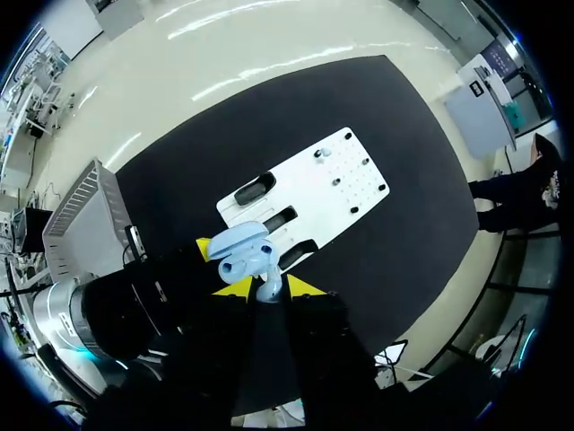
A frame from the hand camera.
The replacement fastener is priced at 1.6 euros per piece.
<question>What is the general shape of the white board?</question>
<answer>Rectangular with rounded corners</answer>
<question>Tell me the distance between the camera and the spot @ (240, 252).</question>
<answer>14.0 cm</answer>
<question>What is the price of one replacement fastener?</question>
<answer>1.6 euros</answer>
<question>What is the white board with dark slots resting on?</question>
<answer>The white board is resting on a black table surface.</answer>
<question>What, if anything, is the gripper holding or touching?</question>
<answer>The gripper appears to be holding a light-blue object with rounded contours.</answer>
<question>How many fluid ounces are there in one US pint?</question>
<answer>There are 16 US fluid ounces in one US pint.</answer>
